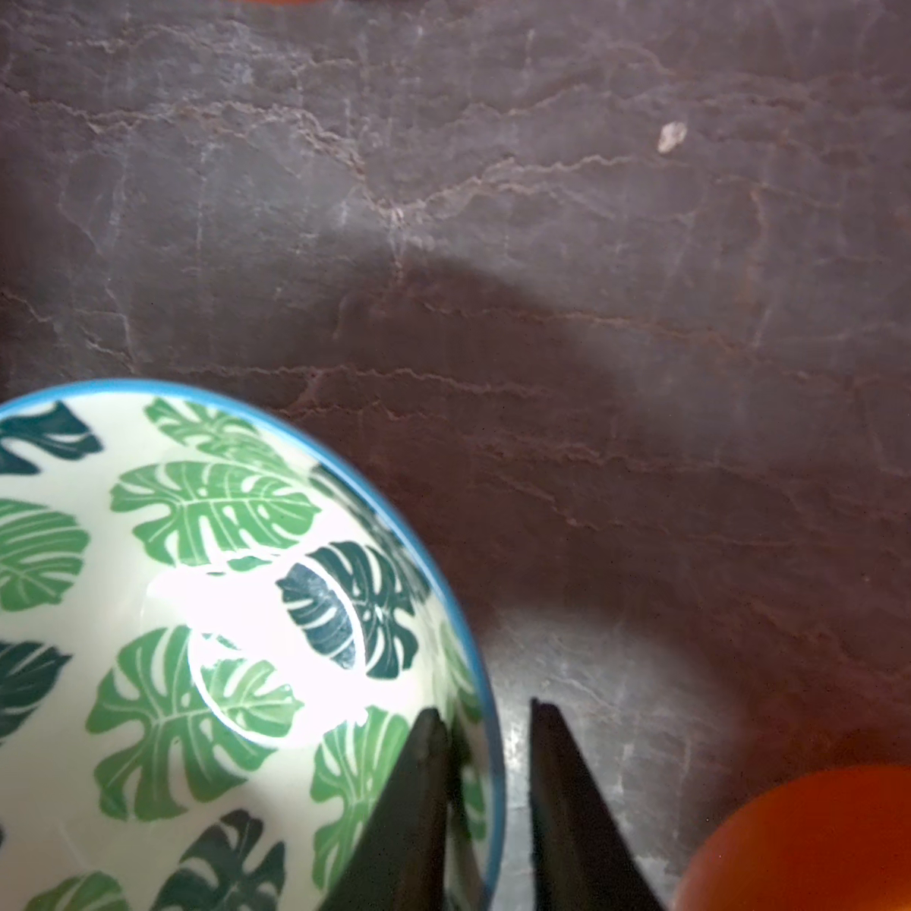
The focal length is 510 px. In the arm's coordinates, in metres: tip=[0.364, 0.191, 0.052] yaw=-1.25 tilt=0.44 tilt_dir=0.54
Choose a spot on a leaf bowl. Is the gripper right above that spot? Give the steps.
Leaf bowl: pixel (140, 632)
Spot straight below the gripper: (484, 738)
Offset right in the picture: about -0.088 m
Offset up in the picture: about 0.007 m
Picture right, in the arm's axes = (cos(yaw), sin(yaw)) = (cos(-1.25), sin(-1.25)) = (0.315, -0.949)
Picture up, in the arm's axes = (-sin(yaw), cos(yaw)) = (0.949, 0.315)
Move = offset right * picture right + offset up * picture up = -0.088 * (0.315, -0.949) + 0.007 * (0.949, 0.315) = (-0.021, 0.086) m
Goal = tip + move = (0.364, 0.191) + (-0.021, 0.086) = (0.343, 0.277) m
Distance to move = sqrt((-0.021)^2 + 0.086^2) = 0.089 m
Lined up (within 0.02 m)? 0.089 >= 0.02, so no
